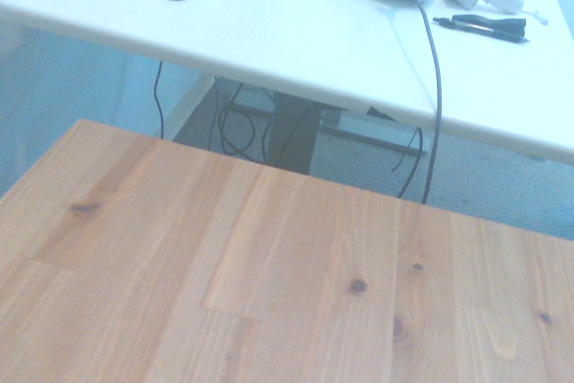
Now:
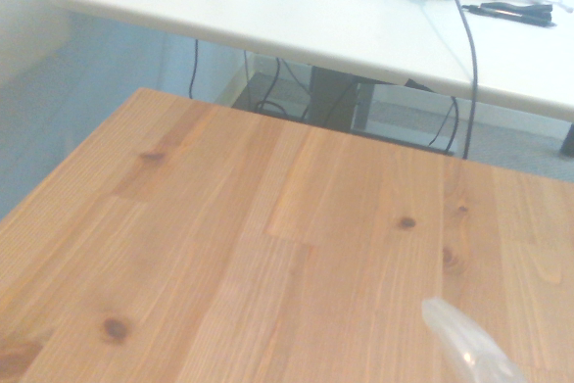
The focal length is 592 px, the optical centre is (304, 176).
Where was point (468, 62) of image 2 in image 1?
[433, 89]
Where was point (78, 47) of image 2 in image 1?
[28, 50]
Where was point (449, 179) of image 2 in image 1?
[406, 230]
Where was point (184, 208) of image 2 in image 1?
[115, 274]
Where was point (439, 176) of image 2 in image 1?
[395, 227]
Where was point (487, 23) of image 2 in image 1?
[457, 38]
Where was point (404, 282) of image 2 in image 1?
[348, 363]
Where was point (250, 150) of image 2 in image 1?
[194, 197]
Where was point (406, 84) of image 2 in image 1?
[367, 112]
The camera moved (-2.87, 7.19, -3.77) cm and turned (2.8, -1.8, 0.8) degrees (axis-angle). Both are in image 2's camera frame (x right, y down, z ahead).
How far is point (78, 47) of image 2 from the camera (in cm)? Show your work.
In image 1: (28, 50)
Lens distortion: small
With the camera's turn undone = (28, 50) rotated by (-2.8, 1.8, -0.8) degrees = (51, 85)
Disparity in y = 85 - 47 = 38 px
Pixels from centre = 85 - 176 = -91 px
Depth = (focal length × move down - pixels from centre × move ahead) / disparity = (592 × 7.19 - (-91) × (-3.77)) / 38 = (4256.48 - 343.07) / 38 = 3913.41 / 38 = 103.0 cm
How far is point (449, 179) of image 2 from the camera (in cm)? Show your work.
In image 1: (406, 230)
Lens distortion: small
With the camera's turn undone = (406, 230) rotated by (-2.8, 1.8, -0.8) degrees = (427, 258)
Disparity in y = 258 - 179 = 79 px
Pixels from centre = 258 - 176 = 82 px
Depth = (focal length × move down - pixels from centre × move ahead) / disparity = (592 × 7.19 - 82 × (-3.77)) / 79 = (4256.48 - (-309.14)) / 79 = 4565.62 / 79 = 57.8 cm
